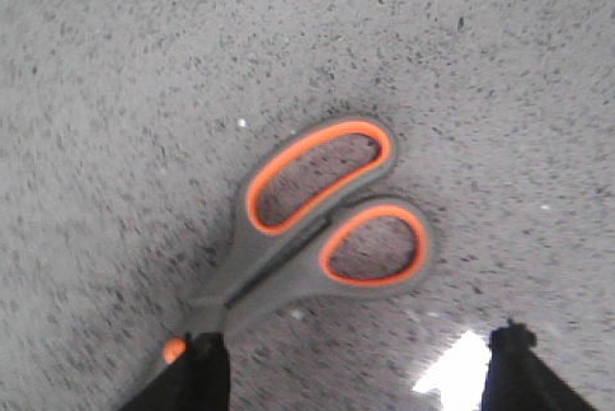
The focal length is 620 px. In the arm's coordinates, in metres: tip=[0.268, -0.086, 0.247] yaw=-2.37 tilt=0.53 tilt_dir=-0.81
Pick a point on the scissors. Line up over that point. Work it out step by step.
Scissors: pixel (277, 265)
Spot straight below the gripper: (343, 342)
Gap right in the image ≈ -0.028 m
Gap up in the image ≈ 0.030 m
Image right, in the arm's axes = (cos(yaw), sin(yaw)) = (cos(-2.37), sin(-2.37)) = (-0.717, -0.697)
Image up, in the arm's axes = (-sin(yaw), cos(yaw)) = (0.697, -0.717)
Move = gap right × image right + gap up × image up = -0.028 × (-0.717, -0.697) + 0.030 × (0.697, -0.717) = (0.041, -0.002) m
Target = tip + move = (0.268, -0.086) + (0.041, -0.002) = (0.309, -0.088) m
Length of the move = √(0.041² + (-0.002)²) = 0.041 m
Lined up to begin with (within 0.02 m)? 0.041 ≥ 0.02, so no
